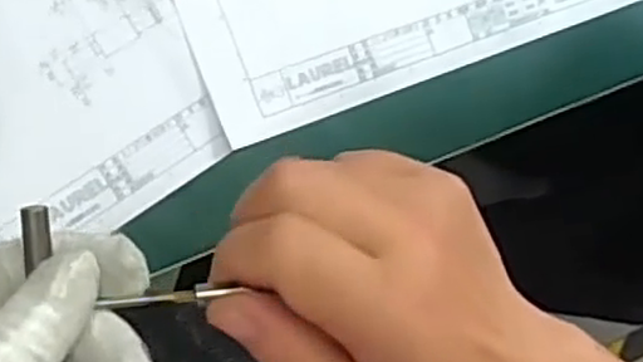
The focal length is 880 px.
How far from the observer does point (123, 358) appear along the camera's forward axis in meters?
0.233

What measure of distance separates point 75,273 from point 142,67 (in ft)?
0.921

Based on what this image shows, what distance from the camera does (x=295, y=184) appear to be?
250 mm

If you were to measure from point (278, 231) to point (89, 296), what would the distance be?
0.183 ft

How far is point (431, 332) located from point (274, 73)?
28.9 centimetres

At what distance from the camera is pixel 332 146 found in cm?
60.0

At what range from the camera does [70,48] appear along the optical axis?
0.490 metres

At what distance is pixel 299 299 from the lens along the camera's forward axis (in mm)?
245

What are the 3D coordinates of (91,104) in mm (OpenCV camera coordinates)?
(-133, -44, 493)

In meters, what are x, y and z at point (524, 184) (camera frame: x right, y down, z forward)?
(0.274, 0.002, 1.239)

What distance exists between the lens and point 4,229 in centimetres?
48.0

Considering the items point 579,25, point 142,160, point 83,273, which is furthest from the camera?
point 579,25

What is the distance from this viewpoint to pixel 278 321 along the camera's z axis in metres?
0.255

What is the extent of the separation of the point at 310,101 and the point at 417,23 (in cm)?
8.6

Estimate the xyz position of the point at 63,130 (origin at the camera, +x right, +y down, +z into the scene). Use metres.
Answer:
(-0.147, -0.029, 0.487)

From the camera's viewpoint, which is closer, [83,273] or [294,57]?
[83,273]

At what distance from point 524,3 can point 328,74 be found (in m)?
0.138

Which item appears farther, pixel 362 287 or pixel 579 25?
pixel 579 25

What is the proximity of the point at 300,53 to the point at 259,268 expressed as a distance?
0.974 feet

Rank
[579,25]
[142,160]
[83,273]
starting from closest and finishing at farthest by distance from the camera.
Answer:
[83,273] < [142,160] < [579,25]

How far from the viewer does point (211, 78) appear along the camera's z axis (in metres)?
0.509

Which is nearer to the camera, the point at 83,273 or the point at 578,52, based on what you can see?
the point at 83,273

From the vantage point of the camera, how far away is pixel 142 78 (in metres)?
0.500
